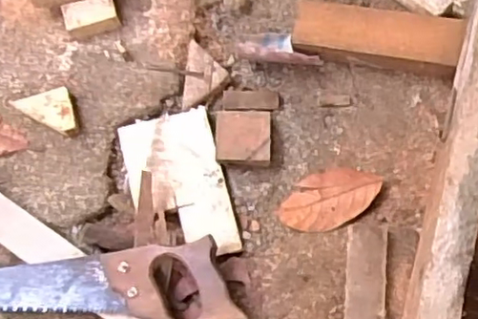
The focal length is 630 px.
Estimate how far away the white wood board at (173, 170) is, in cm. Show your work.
Edge pixels: (178, 112), (218, 256)
Real span ≈ 16.4 cm
Span in pixels = √((218 - 178)² + (256 - 112)²) = 149 px
Distance from the camera = focal length · real span / span in pixels = 630 · 16.4 / 149 = 69.3 cm
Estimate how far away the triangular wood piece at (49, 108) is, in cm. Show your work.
Edge pixels: (11, 106), (75, 106)
Real span ≈ 7.3 cm
Span in pixels = 75 - 11 = 64 px
Distance from the camera = focal length · real span / span in pixels = 630 · 7.3 / 64 = 71.9 cm
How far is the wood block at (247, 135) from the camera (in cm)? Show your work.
Edge pixels: (214, 137), (272, 137)
Real span ≈ 6.5 cm
Span in pixels = 272 - 214 = 58 px
Distance from the camera = focal length · real span / span in pixels = 630 · 6.5 / 58 = 70.6 cm
